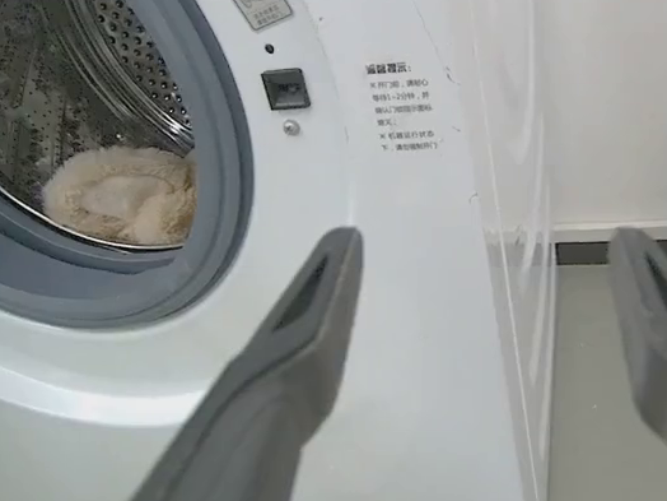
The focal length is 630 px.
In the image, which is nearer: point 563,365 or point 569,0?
point 569,0

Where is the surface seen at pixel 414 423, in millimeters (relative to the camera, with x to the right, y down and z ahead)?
(56, 118, 436)

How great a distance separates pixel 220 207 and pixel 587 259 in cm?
68.1

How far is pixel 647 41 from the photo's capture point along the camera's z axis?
0.692 m

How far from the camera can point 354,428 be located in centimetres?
45.8

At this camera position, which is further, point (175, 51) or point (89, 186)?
point (89, 186)

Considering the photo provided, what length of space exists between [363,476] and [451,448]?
3.23 inches

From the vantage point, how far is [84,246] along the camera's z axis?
59.0 centimetres

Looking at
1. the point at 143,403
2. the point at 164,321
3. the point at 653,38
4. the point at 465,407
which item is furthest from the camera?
the point at 653,38

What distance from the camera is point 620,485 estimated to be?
0.608 metres

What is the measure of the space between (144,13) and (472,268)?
0.718 feet

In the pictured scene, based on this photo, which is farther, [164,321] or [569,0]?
[569,0]

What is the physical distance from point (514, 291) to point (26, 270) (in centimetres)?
38.1

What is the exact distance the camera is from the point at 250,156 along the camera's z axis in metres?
0.384

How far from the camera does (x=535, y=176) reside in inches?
24.17

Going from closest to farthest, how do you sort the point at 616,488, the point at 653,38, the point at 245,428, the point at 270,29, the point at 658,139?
the point at 245,428, the point at 270,29, the point at 616,488, the point at 653,38, the point at 658,139

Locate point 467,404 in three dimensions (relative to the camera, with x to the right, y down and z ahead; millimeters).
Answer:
(88, 101, 410)

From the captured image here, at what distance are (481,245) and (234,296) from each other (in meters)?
0.187

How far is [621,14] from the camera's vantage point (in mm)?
686

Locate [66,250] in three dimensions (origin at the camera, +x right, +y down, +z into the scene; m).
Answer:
(-0.219, -0.002, 0.586)

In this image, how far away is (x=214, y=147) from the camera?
0.379 metres

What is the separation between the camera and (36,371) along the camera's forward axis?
57.5 cm

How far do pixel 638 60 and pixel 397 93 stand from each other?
556 mm
